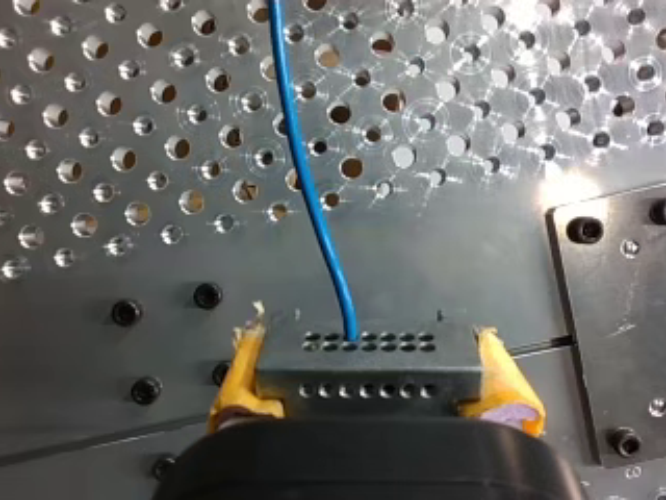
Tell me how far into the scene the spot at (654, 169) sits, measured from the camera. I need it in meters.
0.226 meters.

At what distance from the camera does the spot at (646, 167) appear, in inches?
8.9 inches.

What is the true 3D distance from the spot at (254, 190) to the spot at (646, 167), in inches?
5.7 inches.

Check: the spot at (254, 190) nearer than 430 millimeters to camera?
Yep.

